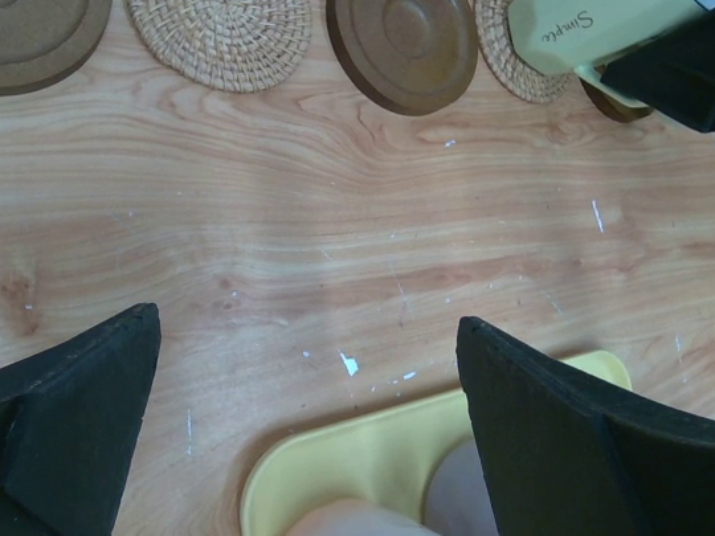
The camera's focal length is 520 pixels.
lateral correction for the white cup @ (348, 534) - 0.019 m to the right
